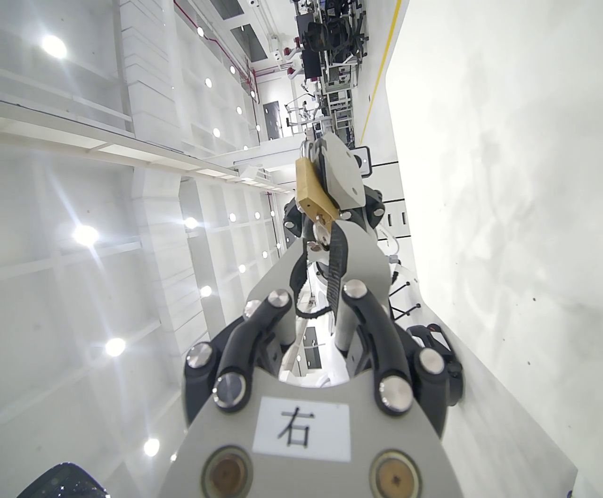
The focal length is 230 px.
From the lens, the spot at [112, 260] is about 331.5 cm away.
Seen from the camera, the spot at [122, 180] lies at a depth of 360.5 cm.
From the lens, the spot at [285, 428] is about 6.3 cm away.
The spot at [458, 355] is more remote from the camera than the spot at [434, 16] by 129.9 cm.
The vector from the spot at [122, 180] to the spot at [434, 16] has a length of 473.6 cm.
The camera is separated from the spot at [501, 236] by 27.0 cm.
